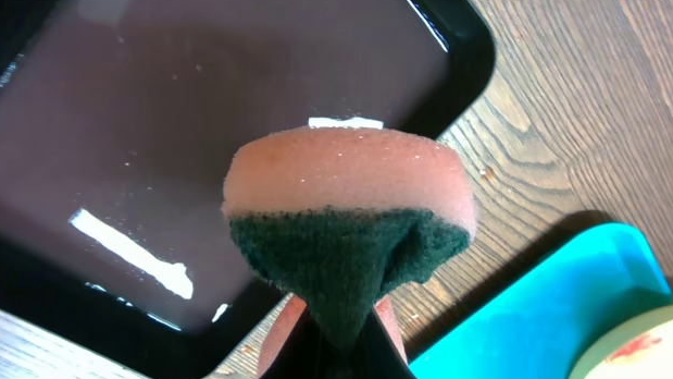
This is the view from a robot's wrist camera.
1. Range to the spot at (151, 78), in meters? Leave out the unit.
0.191
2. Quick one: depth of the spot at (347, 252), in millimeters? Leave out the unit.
65
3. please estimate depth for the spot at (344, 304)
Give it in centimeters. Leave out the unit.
6.8
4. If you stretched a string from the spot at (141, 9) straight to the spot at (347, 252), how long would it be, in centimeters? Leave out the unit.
18.4
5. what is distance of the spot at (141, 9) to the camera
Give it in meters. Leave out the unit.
0.179
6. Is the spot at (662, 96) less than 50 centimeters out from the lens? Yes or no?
Yes.
